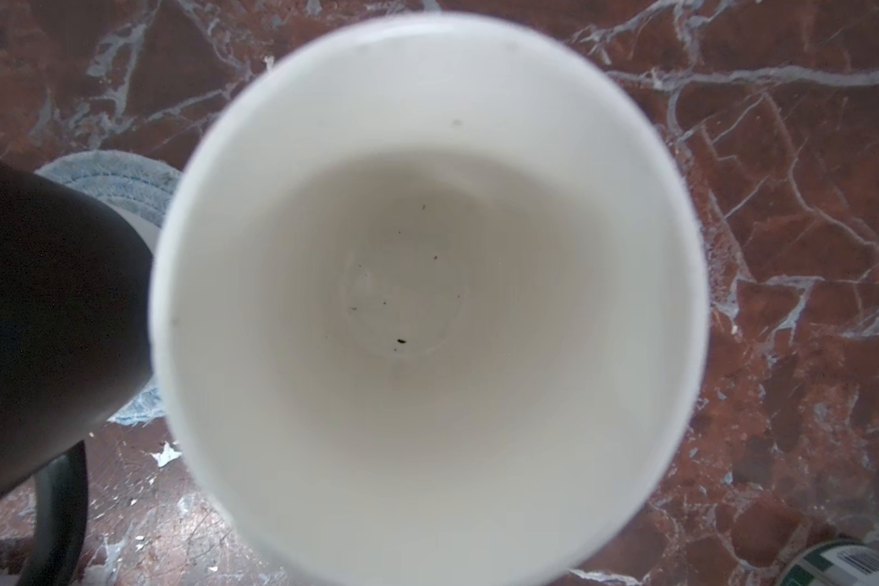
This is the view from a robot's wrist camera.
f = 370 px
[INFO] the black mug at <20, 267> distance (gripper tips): 9.7 cm
